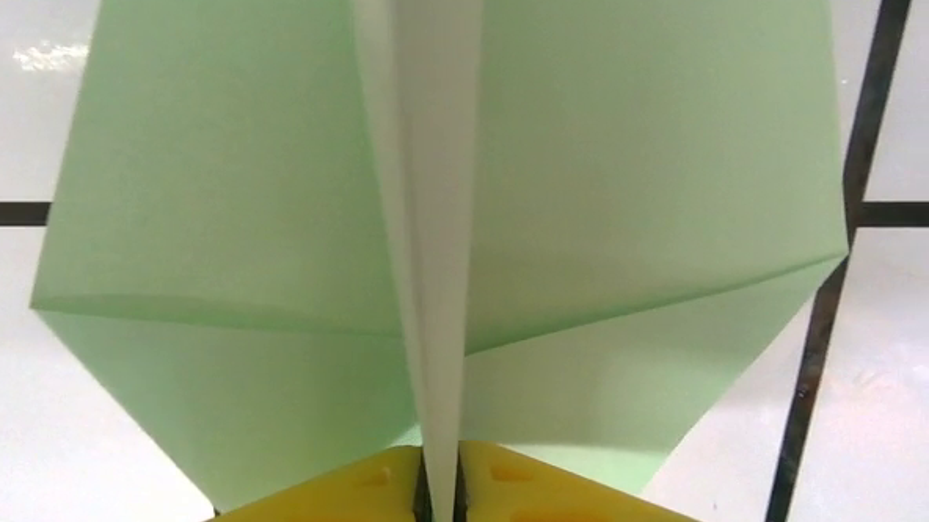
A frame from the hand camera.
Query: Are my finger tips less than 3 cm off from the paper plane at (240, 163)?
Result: no
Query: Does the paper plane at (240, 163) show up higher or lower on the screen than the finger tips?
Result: higher
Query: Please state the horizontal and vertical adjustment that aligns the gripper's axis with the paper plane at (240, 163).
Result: left by 2.9 cm, then up by 4.3 cm
